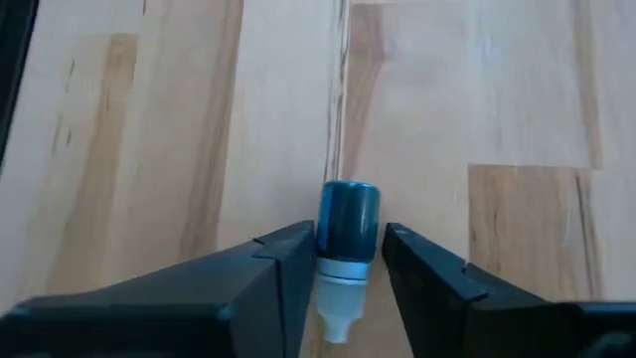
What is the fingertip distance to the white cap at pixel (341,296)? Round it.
3 centimeters
